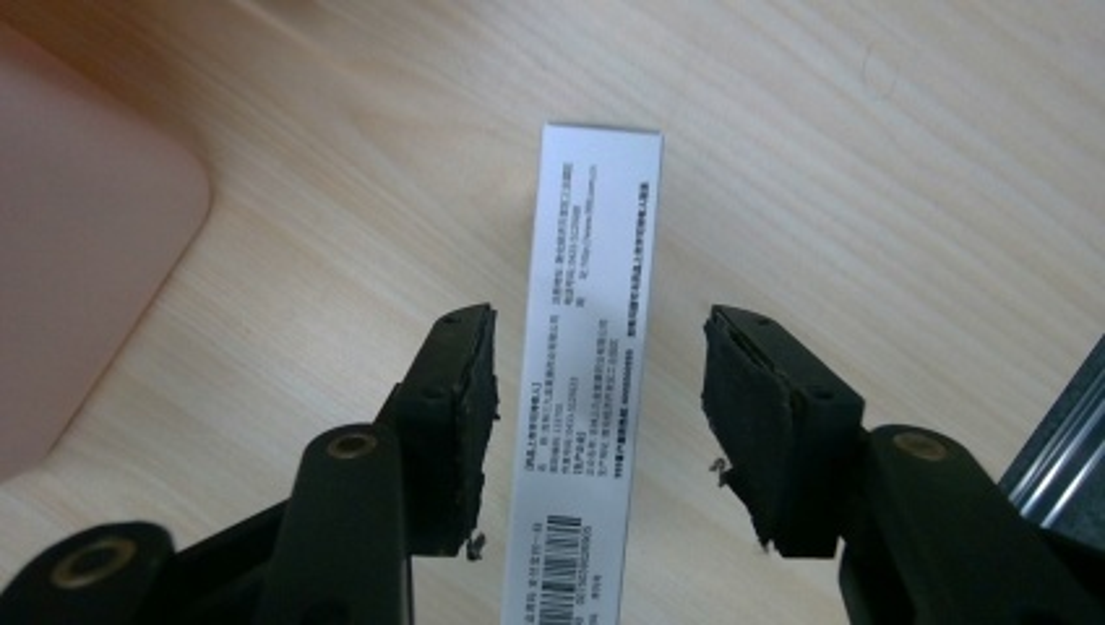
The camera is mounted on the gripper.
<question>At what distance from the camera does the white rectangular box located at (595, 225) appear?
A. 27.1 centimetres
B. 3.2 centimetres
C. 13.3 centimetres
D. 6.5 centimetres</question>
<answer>C. 13.3 centimetres</answer>
